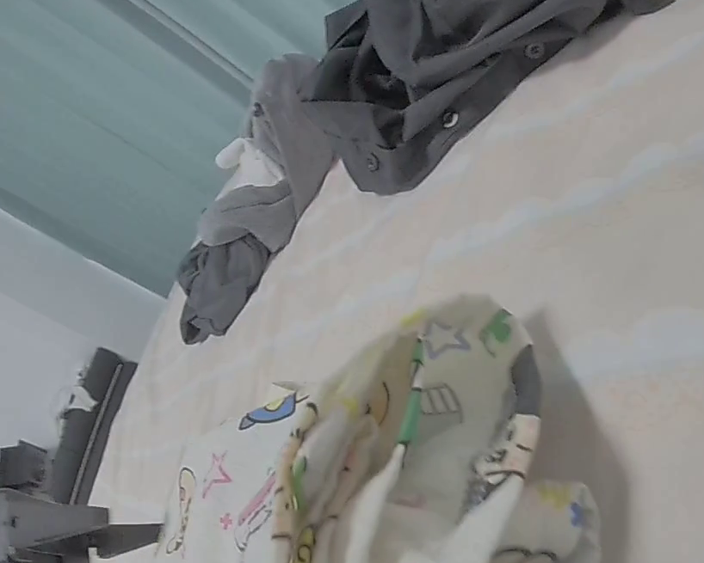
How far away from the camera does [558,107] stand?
223 mm

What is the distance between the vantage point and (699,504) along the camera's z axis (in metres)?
0.07

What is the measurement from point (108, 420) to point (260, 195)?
7.969ft

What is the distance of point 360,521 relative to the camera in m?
0.09

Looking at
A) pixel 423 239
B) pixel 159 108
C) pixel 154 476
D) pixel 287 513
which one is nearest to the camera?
pixel 287 513

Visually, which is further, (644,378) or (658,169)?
(658,169)

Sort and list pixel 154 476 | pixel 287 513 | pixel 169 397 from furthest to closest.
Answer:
1. pixel 169 397
2. pixel 154 476
3. pixel 287 513

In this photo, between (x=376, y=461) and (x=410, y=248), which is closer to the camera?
(x=376, y=461)

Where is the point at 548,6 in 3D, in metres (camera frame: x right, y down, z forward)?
(0.099, -0.160, 0.221)

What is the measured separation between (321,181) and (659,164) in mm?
426

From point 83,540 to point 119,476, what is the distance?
0.55 m

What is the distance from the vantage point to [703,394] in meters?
0.09

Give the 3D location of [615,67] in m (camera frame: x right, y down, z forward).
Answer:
(0.130, -0.120, 0.203)

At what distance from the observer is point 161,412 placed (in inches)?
25.36

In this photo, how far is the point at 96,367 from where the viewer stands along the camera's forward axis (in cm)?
250.7

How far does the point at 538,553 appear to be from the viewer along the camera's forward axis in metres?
0.09

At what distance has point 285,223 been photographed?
1.676 ft

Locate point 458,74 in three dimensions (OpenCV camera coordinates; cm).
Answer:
(6.2, -13.5, 27.6)

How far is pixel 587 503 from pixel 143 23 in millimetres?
1883

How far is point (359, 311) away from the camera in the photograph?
0.895 feet

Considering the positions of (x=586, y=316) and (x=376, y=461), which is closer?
(x=376, y=461)

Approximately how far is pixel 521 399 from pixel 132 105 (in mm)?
2040

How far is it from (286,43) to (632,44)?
148.3 cm
